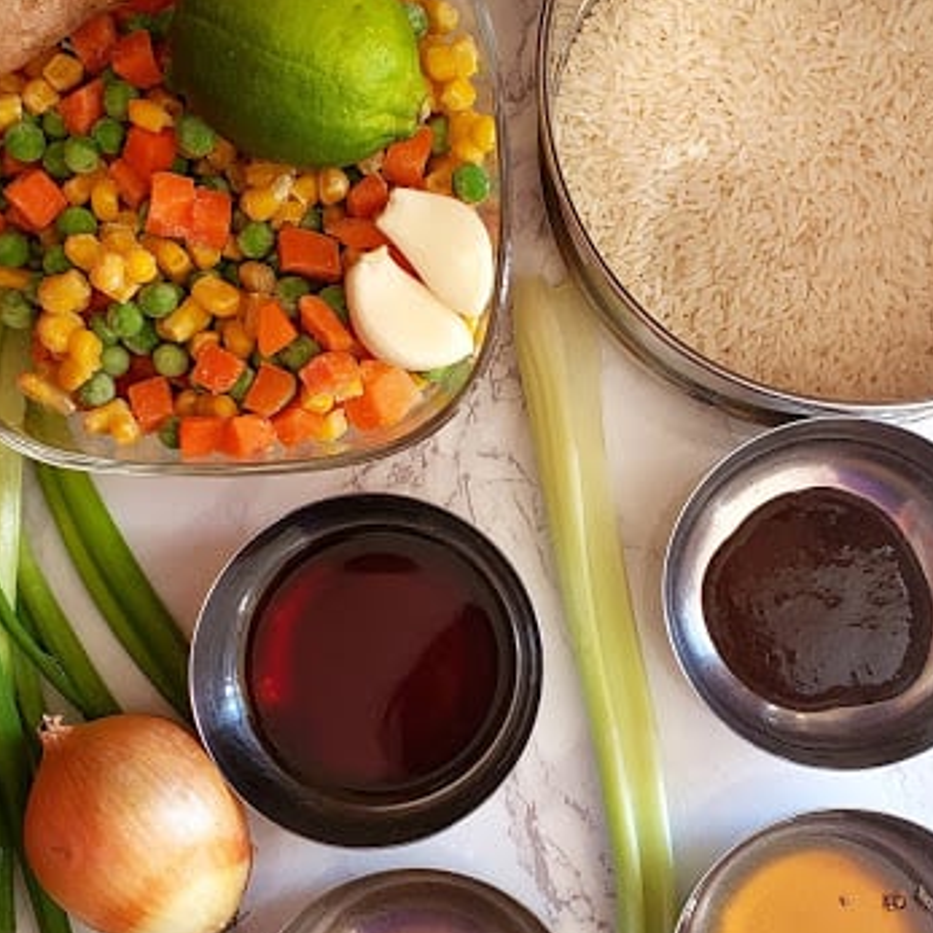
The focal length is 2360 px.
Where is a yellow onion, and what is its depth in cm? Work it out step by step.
Pixel: (138, 829)
Opposite edges: (47, 724), (221, 928)
Apparent size = √((221 − 47)² + (928 − 724)²) = 268 px
Physical size ≈ 7.1 cm
Distance from the camera = focal length × physical size / apparent size = 2360 × 7.1 / 268 = 62.5 cm
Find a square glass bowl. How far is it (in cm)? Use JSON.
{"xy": [12, 350], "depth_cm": 65.0}
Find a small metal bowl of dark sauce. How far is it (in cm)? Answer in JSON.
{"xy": [842, 592], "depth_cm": 66.5}
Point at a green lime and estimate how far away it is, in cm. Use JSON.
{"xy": [297, 52], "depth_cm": 58.9}
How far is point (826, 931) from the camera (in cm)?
66.4
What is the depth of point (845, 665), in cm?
66.4
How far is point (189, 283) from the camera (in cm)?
62.8
